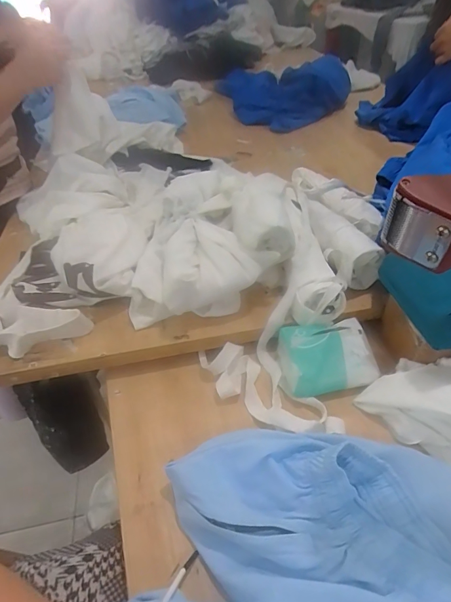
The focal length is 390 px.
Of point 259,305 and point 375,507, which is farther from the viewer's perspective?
point 259,305

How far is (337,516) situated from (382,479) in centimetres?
6.2

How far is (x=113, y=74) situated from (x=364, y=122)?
50.16 inches

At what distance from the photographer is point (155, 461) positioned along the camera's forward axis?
1.553ft

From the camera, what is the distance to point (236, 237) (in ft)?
1.882

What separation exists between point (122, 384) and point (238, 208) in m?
0.320

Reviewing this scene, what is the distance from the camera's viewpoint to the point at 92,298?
0.613 metres

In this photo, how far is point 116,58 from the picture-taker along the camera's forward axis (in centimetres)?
170.6

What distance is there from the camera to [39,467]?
125.9cm

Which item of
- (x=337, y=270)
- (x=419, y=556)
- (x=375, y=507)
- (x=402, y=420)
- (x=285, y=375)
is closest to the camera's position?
(x=419, y=556)

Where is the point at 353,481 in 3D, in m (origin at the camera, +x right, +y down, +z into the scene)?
(0.141, 0.199, 0.430)

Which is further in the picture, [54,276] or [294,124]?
[294,124]

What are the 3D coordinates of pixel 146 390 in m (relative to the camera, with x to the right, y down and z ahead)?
(-0.111, 0.126, 0.548)

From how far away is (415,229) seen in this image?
10.41 inches

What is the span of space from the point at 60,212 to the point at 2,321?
236mm

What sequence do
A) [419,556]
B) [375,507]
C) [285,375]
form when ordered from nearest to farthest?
1. [419,556]
2. [375,507]
3. [285,375]

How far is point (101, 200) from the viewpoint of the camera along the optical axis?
70.8cm

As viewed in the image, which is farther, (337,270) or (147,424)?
(337,270)

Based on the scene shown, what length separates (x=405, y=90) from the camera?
0.961 m

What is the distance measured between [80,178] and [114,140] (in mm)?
228

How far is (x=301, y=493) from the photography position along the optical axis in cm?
41.3

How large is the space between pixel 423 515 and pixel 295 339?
23.6cm

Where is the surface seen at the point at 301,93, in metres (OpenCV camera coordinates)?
(0.222, -0.609, 1.147)
